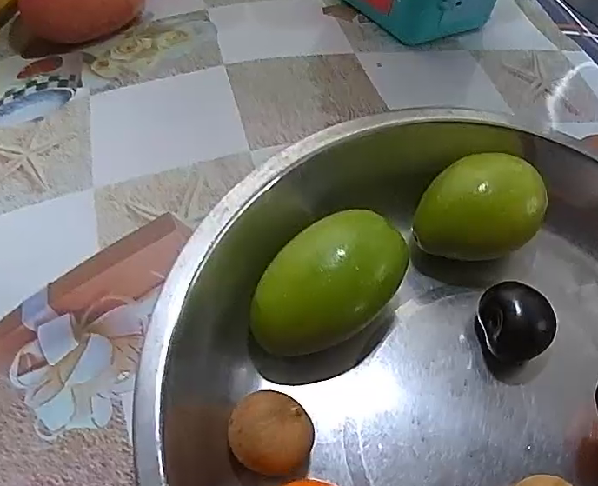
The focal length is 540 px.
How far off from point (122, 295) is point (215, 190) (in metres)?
0.06

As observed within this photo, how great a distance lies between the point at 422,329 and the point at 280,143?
0.322 feet

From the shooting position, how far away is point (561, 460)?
158 millimetres

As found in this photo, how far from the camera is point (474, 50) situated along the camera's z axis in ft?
0.91

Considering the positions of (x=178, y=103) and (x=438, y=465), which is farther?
(x=178, y=103)

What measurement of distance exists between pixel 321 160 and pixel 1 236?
0.13m

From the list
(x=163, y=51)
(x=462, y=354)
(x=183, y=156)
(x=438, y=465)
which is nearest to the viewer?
(x=438, y=465)

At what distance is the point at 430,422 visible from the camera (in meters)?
0.17

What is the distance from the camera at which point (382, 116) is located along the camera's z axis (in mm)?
193

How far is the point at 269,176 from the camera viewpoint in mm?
175

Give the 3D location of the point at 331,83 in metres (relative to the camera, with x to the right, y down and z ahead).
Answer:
(0.015, -0.078, 0.249)

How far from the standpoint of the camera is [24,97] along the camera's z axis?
9.53 inches

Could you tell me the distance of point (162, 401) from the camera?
5.29 inches

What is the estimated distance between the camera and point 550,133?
0.20 meters

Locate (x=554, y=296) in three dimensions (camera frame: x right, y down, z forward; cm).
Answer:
(10.0, 1.7, 19.3)

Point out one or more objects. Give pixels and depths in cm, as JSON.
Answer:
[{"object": "dark plum", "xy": [516, 322], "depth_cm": 16.3}, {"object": "steel bowl", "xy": [176, 375], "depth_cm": 14.1}]

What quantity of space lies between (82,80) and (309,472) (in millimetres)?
214

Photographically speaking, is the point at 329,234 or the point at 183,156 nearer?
the point at 329,234
